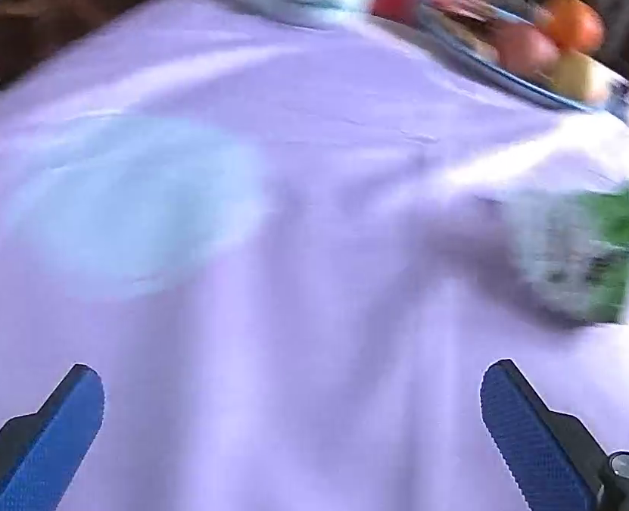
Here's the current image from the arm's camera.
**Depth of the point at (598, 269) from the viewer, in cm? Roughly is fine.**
Depth: 23 cm.

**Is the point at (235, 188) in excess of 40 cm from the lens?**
no

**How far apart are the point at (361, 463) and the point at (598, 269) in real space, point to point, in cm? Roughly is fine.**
About 17 cm, straight-line.

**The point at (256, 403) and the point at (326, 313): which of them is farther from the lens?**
It's the point at (326, 313).

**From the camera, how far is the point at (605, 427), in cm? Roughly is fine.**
It's about 21 cm away.

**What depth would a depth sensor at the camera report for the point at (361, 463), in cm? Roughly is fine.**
About 18 cm.

